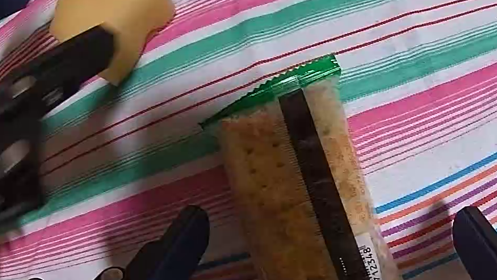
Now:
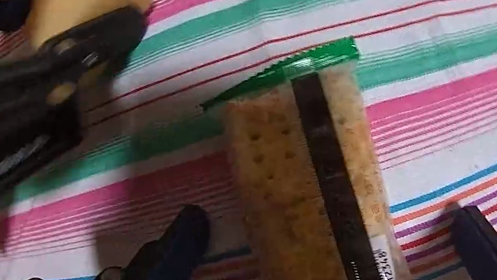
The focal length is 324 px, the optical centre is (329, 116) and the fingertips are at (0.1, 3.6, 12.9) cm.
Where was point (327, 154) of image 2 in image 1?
[314, 163]
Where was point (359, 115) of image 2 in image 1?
[341, 126]
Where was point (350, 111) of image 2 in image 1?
[333, 123]
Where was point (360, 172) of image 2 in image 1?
[344, 177]
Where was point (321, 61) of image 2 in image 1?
[306, 78]
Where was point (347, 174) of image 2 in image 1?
[333, 180]
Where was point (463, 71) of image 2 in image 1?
[440, 77]
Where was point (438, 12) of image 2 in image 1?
[414, 24]
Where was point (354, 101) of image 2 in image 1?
[336, 113]
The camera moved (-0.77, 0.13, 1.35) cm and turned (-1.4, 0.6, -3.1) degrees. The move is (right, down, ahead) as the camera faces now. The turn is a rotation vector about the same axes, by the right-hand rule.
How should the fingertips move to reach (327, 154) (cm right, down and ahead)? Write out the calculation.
Same point in image 1: (314, 163)
Lens distortion: small
Corrected for the turn = (314, 163) rotated by (1.4, -0.6, 3.1) degrees = (308, 154)
Shift in x = 308 - 327 = -19 px
Pixels from centre = 308 - 329 = -21 px
Depth = (focal length * move right - pixels from centre * move ahead) / shift = (324 * (-0.77) - (-21) * 1.35) / (-19) = (-249.48 - (-28.35)) / (-19) = -221.13 / (-19) = 11.6 cm
Right of the camera = (x - centre x) * depth / focal length = (327 - 329) * 11.6 / 324 = -0.1 cm
Down from the camera = (y - centre y) * depth / focal length = (154 - 116) * 11.6 / 324 = 1.4 cm
Offset = (right, down, depth) - fingertips = (-0.1, 1.4, 11.6) - (0.1, 3.6, 12.9) = (-0.2, -2.2, -1.3) cm
Between the fingers? no
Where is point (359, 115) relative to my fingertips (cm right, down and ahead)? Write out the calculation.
Same point in image 1: (341, 126)
Lens distortion: small
Corrected for the turn = (341, 126) rotated by (1.4, -0.6, 3.1) degrees = (337, 119)
Shift in x = 337 - 359 = -22 px
Pixels from centre = 337 - 329 = 8 px
Depth = (focal length * move right - pixels from centre * move ahead) / shift = (324 * (-0.77) - 8 * 1.35) / (-22) = (-249.48 - 10.8) / (-22) = -260.28 / (-22) = 11.8 cm
Right of the camera = (x - centre x) * depth / focal length = (359 - 329) * 11.8 / 324 = 1.1 cm
Down from the camera = (y - centre y) * depth / focal length = (115 - 116) * 11.8 / 324 = 0.0 cm
Offset = (right, down, depth) - fingertips = (1.1, 0.0, 11.8) - (0.1, 3.6, 12.9) = (1.0, -3.6, -1.1) cm
Between the fingers? no
